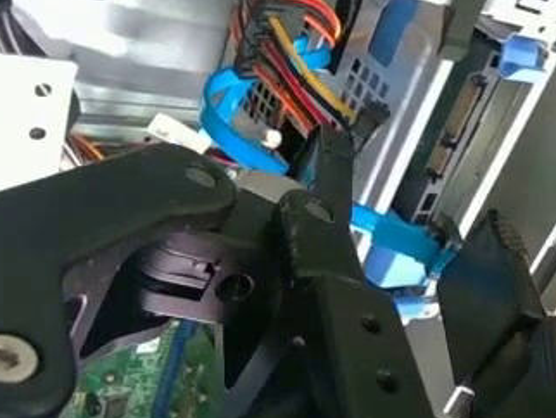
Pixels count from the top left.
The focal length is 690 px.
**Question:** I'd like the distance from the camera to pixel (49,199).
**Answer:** I'd say 3.6 in.

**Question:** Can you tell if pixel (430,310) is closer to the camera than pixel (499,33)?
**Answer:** nope

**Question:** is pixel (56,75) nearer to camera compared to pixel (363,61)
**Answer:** yep

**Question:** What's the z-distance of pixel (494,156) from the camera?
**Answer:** Maybe 9.6 in.

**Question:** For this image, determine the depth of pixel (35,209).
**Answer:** Maybe 3.5 in.

